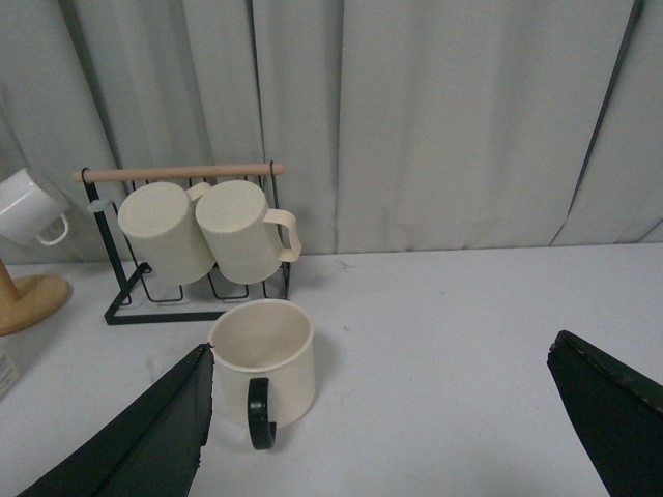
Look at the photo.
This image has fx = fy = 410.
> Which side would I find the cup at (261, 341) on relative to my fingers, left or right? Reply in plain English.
From the hand's current position, the cup at (261, 341) is to the left.
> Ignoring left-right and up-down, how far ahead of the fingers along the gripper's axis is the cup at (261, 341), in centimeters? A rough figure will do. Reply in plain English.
For the fingertips to be even with the cup at (261, 341), the arm must advance 25 cm.
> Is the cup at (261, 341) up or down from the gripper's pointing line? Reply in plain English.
To aim directly at the cup at (261, 341), the end effector must shift, in its own frame, down.
